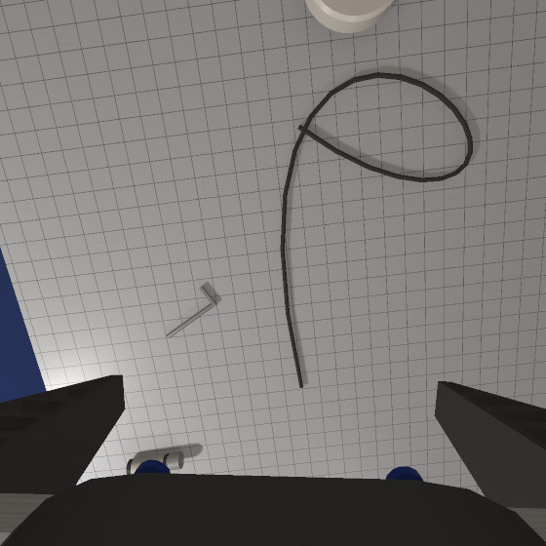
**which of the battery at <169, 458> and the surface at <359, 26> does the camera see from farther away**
the battery at <169, 458>

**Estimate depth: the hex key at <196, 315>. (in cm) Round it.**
roughly 33 centimetres

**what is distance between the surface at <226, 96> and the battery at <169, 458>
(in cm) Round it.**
roughly 41 centimetres

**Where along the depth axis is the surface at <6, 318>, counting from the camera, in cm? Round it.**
roughly 67 centimetres

